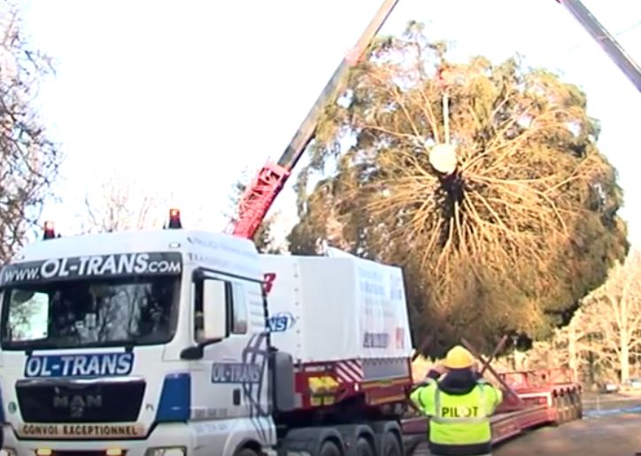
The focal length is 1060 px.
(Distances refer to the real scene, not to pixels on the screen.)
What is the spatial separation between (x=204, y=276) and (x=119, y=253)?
2.74 feet

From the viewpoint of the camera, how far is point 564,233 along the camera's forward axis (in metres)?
25.6

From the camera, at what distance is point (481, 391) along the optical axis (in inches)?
326

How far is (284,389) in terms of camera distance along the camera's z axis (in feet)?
36.3

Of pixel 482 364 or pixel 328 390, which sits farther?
pixel 482 364

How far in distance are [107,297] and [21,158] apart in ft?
32.3

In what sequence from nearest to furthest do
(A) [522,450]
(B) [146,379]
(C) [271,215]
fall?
(B) [146,379], (A) [522,450], (C) [271,215]

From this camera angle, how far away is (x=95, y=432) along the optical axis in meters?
9.09

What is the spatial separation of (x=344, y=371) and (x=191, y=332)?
4.17m

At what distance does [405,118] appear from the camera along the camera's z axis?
26188mm

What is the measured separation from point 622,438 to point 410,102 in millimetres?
9456

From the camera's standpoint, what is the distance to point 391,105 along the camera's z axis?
2641cm

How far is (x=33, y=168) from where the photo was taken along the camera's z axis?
18750 mm

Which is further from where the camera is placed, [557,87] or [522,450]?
[557,87]

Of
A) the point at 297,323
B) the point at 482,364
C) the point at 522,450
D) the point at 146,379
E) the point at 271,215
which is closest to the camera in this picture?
the point at 146,379

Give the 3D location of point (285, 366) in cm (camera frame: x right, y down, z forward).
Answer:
(-37, 145, 1107)

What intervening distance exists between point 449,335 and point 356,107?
6.14 m

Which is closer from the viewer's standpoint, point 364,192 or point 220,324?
point 220,324

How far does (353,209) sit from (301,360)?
1435 cm

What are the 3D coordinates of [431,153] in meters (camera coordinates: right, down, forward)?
(2.70, -1.81, 25.67)

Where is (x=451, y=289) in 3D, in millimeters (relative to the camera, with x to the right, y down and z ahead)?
(3185, 1511, 25750)

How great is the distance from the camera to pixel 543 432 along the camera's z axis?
82.5ft

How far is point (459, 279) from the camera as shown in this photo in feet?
84.4
